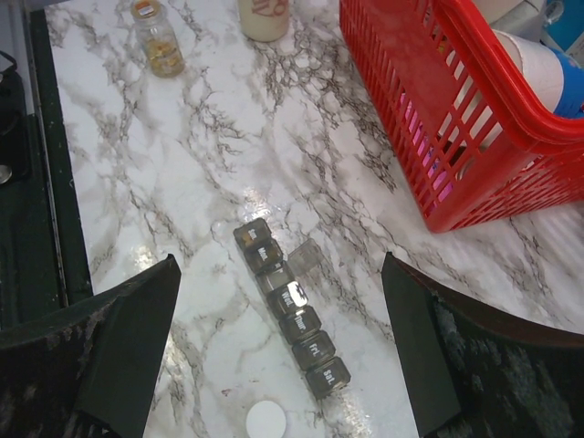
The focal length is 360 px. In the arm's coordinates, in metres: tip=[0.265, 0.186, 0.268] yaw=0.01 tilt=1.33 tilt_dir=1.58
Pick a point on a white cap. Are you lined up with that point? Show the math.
White cap: pixel (266, 417)
Spot straight below the gripper: (283, 346)
Error right in the image ≈ -0.016 m
Error up in the image ≈ -0.066 m
Image right, in the arm's axes = (cos(yaw), sin(yaw)) = (cos(0.01), sin(0.01)) = (1.000, 0.010)
Image up, in the arm's axes = (-sin(yaw), cos(yaw)) = (-0.010, 1.000)
Move = error right × image right + error up × image up = -0.016 × (1.000, 0.010) + (-0.066) × (-0.010, 1.000) = (-0.015, -0.066) m
Target = tip + move = (0.265, 0.186) + (-0.015, -0.066) = (0.250, 0.120) m
Distance to move = √((-0.015)² + (-0.066)²) = 0.068 m
Lined up (within 0.02 m)? 0.068 ≥ 0.02, so no
